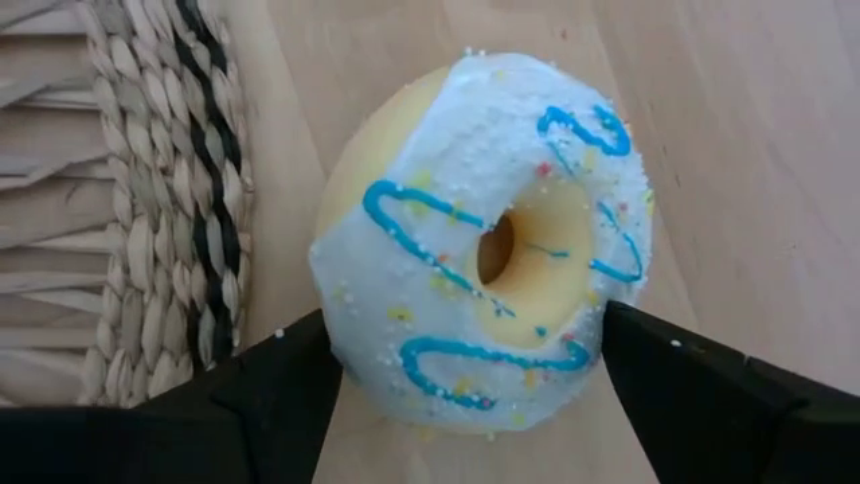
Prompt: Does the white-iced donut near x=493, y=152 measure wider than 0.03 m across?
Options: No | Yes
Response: Yes

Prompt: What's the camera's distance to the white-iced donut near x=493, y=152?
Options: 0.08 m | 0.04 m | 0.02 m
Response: 0.08 m

